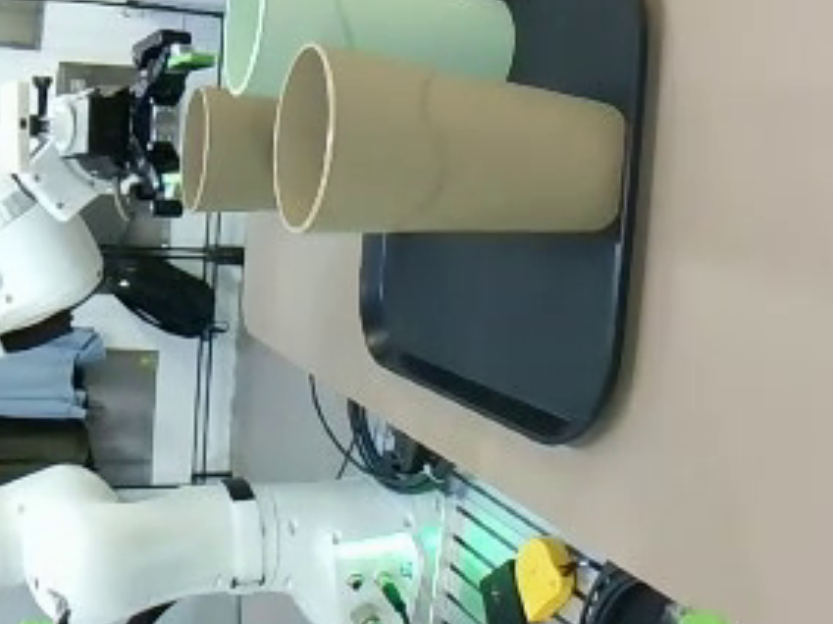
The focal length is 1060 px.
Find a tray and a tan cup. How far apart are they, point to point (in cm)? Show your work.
Tray: at (495, 322), depth: about 62.5 cm
Tan cup: at (390, 145), depth: about 44.0 cm
Offset across the image: about 10.0 cm
Depth offset = 62.5 - 44.0 = 18.5 cm
Distance = sqrt(offset across the image^2 + depth offset^2) = sqrt(10.0^2 + 18.5^2) = 21.0 cm
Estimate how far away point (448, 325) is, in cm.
68.9
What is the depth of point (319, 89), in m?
0.490
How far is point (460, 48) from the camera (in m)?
0.590
